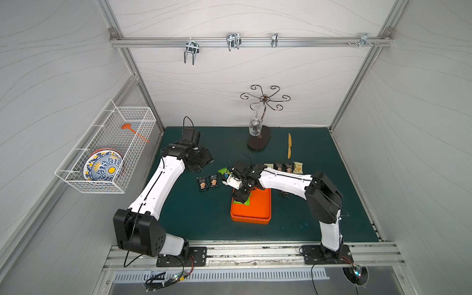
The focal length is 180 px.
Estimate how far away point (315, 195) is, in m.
0.484
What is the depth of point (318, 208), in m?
0.488
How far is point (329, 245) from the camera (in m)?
0.634
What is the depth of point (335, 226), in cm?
55.5
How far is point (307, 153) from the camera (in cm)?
110.3
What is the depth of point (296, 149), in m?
1.122
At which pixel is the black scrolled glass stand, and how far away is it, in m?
(258, 142), 1.155 m
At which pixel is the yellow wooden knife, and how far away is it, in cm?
(289, 141), 116.5 cm
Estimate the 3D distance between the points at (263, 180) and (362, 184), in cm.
71.1
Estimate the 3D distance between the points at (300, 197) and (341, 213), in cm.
15.5
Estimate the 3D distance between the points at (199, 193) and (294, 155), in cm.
59.2
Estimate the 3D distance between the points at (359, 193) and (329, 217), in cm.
65.2
